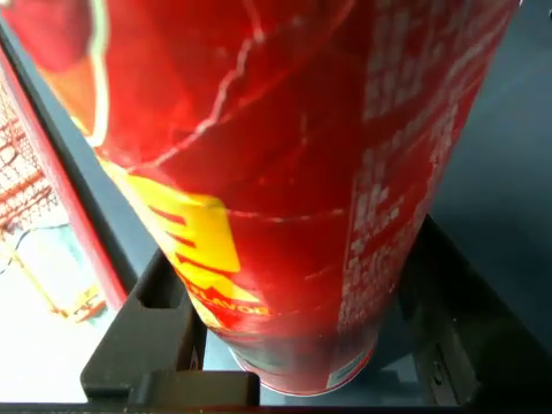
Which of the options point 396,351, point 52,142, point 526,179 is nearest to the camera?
point 396,351

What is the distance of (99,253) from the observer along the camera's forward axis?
0.692 ft

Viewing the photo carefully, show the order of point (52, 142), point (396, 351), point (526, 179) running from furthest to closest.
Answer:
point (52, 142) > point (526, 179) > point (396, 351)

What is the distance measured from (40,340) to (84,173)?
1.184 m

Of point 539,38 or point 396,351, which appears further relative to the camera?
point 539,38

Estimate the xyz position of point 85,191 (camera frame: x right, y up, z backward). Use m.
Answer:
(-0.122, 0.010, -0.239)

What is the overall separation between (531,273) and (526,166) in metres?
0.067

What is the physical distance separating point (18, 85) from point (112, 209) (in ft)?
0.569

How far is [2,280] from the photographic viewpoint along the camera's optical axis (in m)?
1.261

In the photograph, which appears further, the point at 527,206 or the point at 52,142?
the point at 52,142

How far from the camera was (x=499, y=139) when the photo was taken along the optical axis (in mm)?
227

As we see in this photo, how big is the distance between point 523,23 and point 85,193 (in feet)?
1.010

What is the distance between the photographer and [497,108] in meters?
0.240

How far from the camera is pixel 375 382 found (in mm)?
161

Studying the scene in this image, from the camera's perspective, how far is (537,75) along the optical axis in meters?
0.249

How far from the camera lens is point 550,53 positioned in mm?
245

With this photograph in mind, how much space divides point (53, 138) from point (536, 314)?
0.312 meters

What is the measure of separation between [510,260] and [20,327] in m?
1.415

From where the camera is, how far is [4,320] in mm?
1202

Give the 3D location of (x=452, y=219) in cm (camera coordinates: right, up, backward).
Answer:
(9.5, -0.7, -20.3)

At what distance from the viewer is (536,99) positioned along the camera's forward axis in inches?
9.39

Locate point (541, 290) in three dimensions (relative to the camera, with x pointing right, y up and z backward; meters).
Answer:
(0.125, -0.040, -0.177)
